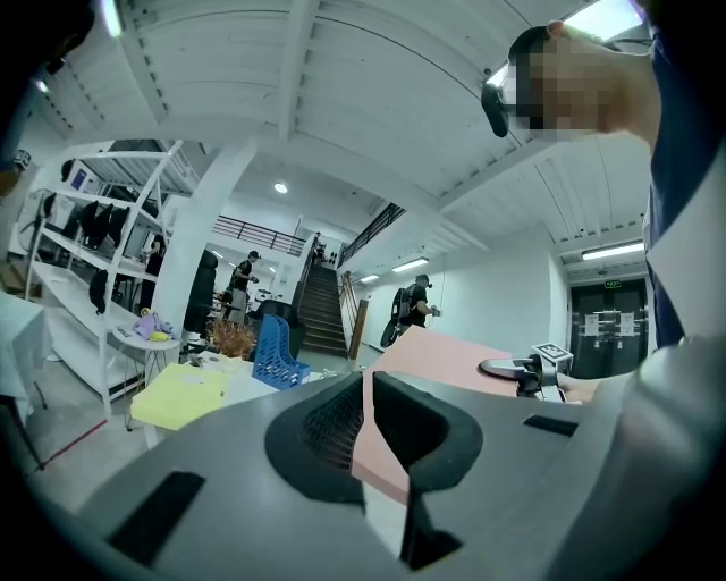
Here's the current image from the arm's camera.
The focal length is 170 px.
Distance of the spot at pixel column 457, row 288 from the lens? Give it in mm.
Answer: About 2860 mm.
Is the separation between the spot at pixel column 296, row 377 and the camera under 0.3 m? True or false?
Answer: False.
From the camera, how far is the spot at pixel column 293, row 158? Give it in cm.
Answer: About 148.0 cm.
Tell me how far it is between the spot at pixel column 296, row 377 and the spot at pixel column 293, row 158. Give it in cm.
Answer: About 202.6 cm.
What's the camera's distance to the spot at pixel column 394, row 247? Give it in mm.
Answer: About 3650 mm.
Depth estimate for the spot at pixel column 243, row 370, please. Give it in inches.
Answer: About 26.7 in.
